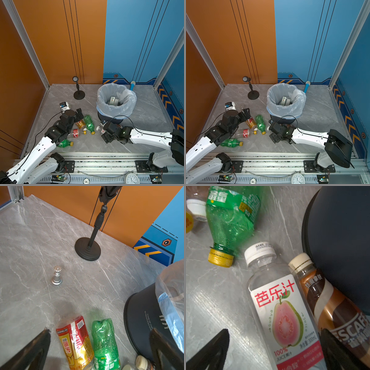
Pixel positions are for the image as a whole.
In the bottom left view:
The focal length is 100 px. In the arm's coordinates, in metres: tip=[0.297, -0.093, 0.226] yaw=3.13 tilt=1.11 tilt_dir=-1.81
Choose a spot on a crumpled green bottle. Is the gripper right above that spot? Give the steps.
Crumpled green bottle: pixel (105, 342)
Where the gripper would land: (68, 345)
Error right in the image ≈ 0.085 m
Error up in the image ≈ 0.006 m
Image right, in the arm's axes = (cos(yaw), sin(yaw)) = (cos(3.13), sin(3.13)) = (-1.000, 0.012)
Image up, in the arm's axes = (-sin(yaw), cos(yaw)) = (-0.012, -1.000)
Move = error right * image right + error up * image up = 0.085 * (-1.000, 0.012) + 0.006 * (-0.012, -1.000) = (-0.085, -0.005) m
New position = tip + move = (0.297, -0.093) + (-0.085, -0.005) = (0.212, -0.098) m
Distance to move = sqrt((-0.085)^2 + (-0.005)^2) = 0.085 m
Lined up (within 0.02 m)? 0.085 >= 0.02, so no
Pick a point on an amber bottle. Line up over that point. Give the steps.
Amber bottle: pixel (74, 342)
Where the gripper would land: (68, 345)
Error right in the image ≈ 0.012 m
Error up in the image ≈ 0.005 m
Image right, in the arm's axes = (cos(yaw), sin(yaw)) = (cos(3.13), sin(3.13)) = (-1.000, 0.012)
Image up, in the arm's axes = (-sin(yaw), cos(yaw)) = (-0.012, -1.000)
Move = error right * image right + error up * image up = 0.012 * (-1.000, 0.012) + 0.005 * (-0.012, -1.000) = (-0.012, -0.005) m
New position = tip + move = (0.297, -0.093) + (-0.012, -0.005) = (0.285, -0.098) m
Distance to move = sqrt((-0.012)^2 + (-0.005)^2) = 0.013 m
Lined up already (within 0.02 m)? 0.013 < 0.02, so yes
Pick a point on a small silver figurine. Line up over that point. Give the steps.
Small silver figurine: pixel (57, 275)
Where the gripper would land: (68, 345)
Error right in the image ≈ -0.052 m
Error up in the image ≈ 0.155 m
Image right, in the arm's axes = (cos(yaw), sin(yaw)) = (cos(3.13), sin(3.13)) = (-1.000, 0.012)
Image up, in the arm's axes = (-sin(yaw), cos(yaw)) = (-0.012, -1.000)
Move = error right * image right + error up * image up = -0.052 * (-1.000, 0.012) + 0.155 * (-0.012, -1.000) = (0.050, -0.156) m
New position = tip + move = (0.297, -0.093) + (0.050, -0.156) = (0.347, -0.249) m
Distance to move = sqrt(0.050^2 + (-0.156)^2) = 0.164 m
Lined up already (within 0.02 m)? 0.164 >= 0.02, so no
